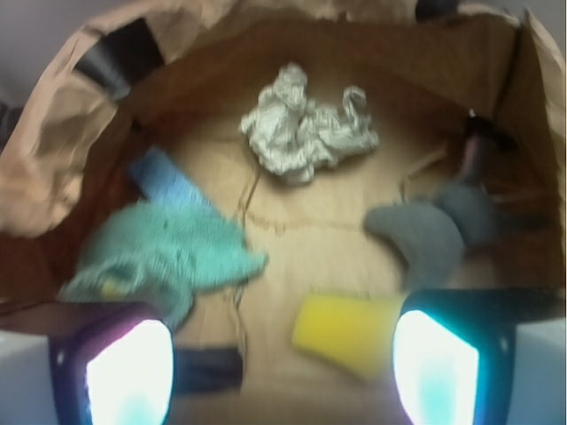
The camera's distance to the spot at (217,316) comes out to 171 millimeters.
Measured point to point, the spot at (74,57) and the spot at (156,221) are 90 millimeters apart.
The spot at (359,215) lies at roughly 184 millimeters from the camera.
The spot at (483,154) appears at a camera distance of 150 millimeters.
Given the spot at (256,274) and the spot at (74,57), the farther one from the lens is the spot at (256,274).
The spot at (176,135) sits 199 millimeters from the camera.
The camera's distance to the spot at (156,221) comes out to 170 millimeters.
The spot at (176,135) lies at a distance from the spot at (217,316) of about 122 millimeters.
